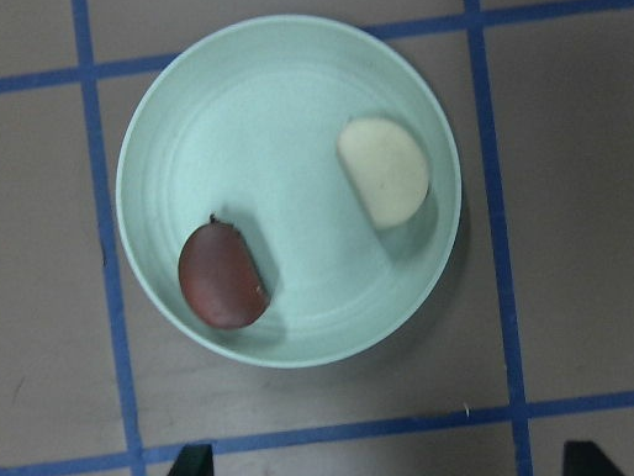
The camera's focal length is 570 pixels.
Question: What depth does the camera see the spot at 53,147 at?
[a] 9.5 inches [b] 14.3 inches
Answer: [b]

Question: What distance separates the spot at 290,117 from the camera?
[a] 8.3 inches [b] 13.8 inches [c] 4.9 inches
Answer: [b]

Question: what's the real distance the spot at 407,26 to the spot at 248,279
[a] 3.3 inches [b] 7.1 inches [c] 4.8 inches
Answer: [b]

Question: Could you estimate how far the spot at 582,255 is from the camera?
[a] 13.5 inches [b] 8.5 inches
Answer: [a]

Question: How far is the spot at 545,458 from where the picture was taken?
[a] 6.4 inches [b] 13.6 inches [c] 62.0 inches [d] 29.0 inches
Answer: [b]

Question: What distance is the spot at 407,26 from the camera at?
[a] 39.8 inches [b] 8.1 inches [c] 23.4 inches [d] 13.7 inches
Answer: [d]

